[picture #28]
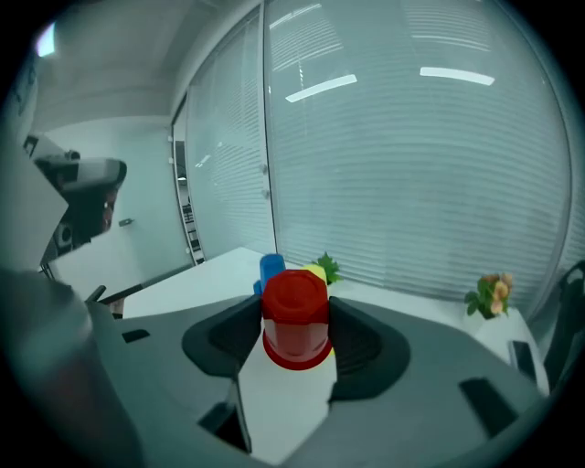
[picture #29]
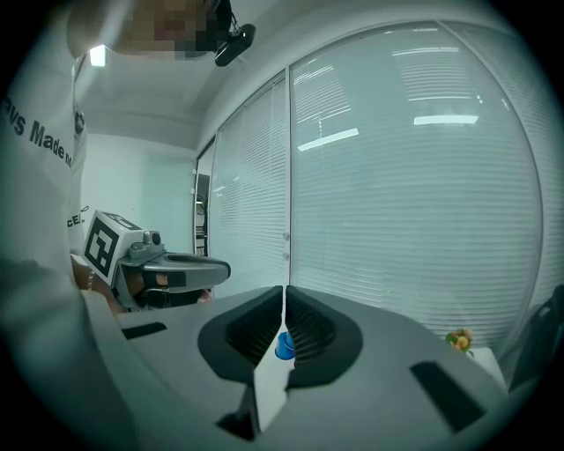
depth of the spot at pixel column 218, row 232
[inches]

47.5 inches

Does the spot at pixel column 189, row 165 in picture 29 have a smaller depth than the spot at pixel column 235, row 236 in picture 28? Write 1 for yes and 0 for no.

0

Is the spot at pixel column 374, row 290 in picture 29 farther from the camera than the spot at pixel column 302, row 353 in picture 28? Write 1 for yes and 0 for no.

1

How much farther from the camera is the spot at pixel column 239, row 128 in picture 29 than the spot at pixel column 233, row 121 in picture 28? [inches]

18.4 inches

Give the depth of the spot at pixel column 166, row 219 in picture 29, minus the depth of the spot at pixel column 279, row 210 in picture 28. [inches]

48.0 inches

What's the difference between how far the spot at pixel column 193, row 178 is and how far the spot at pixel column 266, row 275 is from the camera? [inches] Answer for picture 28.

31.1 inches

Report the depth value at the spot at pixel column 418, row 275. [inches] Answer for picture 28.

12.0 inches

